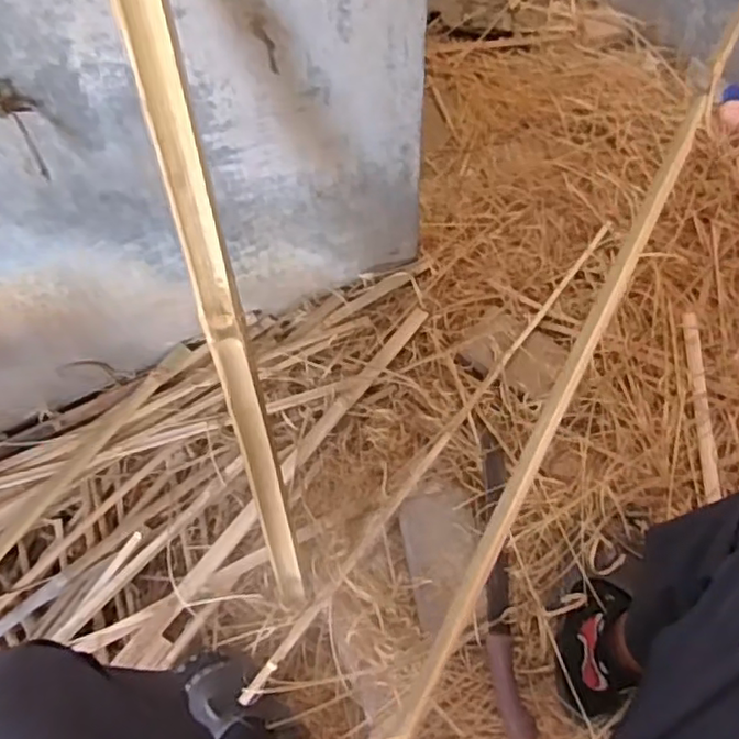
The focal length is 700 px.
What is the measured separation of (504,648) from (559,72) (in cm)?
109.3

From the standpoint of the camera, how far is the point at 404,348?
107.3 cm

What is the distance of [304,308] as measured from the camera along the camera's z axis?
109.9 cm

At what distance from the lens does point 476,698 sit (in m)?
0.864

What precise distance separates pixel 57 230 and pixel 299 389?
1.278 feet

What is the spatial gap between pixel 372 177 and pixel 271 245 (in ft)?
0.544

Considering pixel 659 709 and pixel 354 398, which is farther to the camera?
pixel 354 398

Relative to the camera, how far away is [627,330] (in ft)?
3.375

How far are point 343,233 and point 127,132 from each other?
0.346 meters

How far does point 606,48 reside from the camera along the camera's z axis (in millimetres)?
1356

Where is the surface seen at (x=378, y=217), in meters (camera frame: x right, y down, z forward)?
(0.021, -0.218, 1.020)

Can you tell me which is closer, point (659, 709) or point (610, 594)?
point (659, 709)

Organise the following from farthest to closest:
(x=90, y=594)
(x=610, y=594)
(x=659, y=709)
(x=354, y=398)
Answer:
1. (x=354, y=398)
2. (x=90, y=594)
3. (x=610, y=594)
4. (x=659, y=709)

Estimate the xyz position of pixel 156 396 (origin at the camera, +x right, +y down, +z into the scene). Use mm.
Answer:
(-297, 41, 1036)

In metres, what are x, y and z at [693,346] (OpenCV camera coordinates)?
(0.487, -0.032, 0.997)

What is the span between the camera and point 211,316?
0.710 m

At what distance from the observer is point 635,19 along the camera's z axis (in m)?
1.380

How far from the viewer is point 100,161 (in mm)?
768

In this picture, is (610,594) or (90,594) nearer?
(610,594)

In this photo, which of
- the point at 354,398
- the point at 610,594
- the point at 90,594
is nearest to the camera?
the point at 610,594

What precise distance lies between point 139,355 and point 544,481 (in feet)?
2.029

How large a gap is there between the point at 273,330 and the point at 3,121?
48.8cm

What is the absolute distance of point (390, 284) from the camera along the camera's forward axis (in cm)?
111.6
